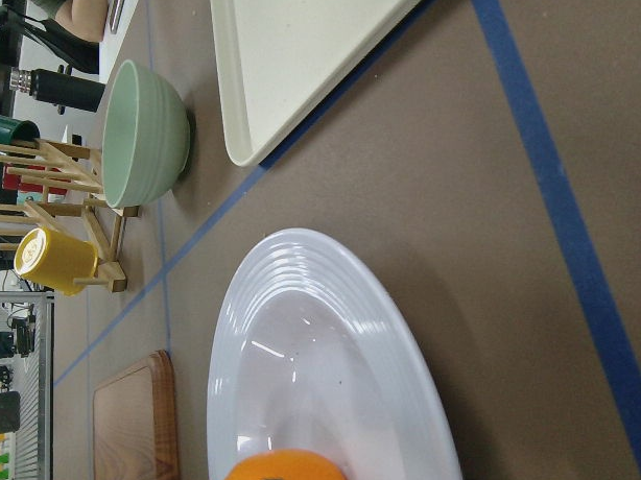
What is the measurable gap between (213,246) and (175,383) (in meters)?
0.150

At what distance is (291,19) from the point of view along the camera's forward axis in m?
0.306

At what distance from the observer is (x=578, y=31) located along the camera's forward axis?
15.8 cm

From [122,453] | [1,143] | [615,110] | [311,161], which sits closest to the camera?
[615,110]

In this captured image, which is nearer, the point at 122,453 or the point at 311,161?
the point at 311,161

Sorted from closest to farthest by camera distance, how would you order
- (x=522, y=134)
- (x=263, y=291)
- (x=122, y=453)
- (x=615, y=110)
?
(x=615, y=110), (x=522, y=134), (x=263, y=291), (x=122, y=453)

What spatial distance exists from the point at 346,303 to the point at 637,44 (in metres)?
0.137

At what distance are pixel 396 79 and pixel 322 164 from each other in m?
0.068

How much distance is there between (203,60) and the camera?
43.6 centimetres

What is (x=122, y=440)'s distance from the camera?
1.759 feet

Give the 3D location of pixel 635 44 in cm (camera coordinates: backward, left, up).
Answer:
(-14.4, -9.5, 5.9)

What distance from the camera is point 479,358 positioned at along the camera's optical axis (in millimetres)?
183

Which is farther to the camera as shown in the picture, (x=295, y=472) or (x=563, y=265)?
(x=295, y=472)

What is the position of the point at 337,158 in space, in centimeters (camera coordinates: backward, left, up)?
(-26.5, -0.9, 4.5)

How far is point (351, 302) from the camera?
0.203 metres

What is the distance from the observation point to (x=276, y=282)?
250 millimetres

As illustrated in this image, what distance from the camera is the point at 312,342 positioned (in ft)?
0.818

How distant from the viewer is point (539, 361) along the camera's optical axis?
164mm

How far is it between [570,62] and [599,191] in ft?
0.149

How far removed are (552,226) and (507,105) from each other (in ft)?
0.162

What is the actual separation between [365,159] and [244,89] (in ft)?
0.497

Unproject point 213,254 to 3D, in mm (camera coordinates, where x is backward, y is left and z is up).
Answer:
(-400, 89, -12)
